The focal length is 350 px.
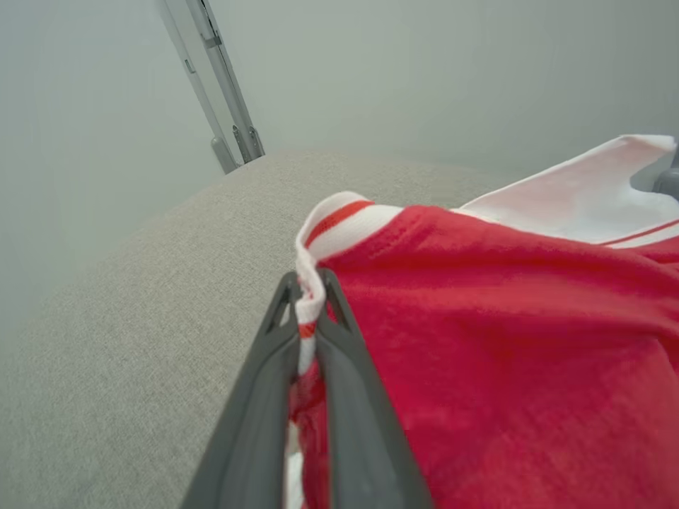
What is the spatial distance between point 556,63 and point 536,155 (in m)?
0.141

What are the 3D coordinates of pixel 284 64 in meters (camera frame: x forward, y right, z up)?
(0.837, -0.133, 0.465)

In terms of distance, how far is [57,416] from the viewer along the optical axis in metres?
0.237

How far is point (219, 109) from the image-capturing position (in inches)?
39.95

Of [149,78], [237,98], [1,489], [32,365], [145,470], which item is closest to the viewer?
[145,470]

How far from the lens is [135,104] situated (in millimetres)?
837

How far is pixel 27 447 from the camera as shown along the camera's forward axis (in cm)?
22.8

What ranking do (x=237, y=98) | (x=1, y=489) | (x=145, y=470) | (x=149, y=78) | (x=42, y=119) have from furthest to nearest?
(x=237, y=98) → (x=149, y=78) → (x=42, y=119) → (x=1, y=489) → (x=145, y=470)

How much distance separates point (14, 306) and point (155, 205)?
433 mm

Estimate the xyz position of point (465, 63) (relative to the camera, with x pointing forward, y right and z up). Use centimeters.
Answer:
(58.7, 20.2, 31.1)

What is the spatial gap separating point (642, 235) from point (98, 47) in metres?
1.019

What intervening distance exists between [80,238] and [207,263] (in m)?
0.749

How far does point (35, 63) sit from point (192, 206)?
61.1 cm

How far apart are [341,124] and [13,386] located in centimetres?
77.0

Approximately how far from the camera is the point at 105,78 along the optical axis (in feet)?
2.525

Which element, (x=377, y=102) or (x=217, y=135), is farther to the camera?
(x=217, y=135)

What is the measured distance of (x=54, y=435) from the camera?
22.6 centimetres

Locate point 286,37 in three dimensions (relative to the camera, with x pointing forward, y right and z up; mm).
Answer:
(779, -119, 497)

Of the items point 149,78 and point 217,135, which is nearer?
point 149,78

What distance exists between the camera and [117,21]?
750mm

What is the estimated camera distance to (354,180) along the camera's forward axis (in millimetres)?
390

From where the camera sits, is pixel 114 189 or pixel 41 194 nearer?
pixel 41 194

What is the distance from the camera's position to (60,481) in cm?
20.0
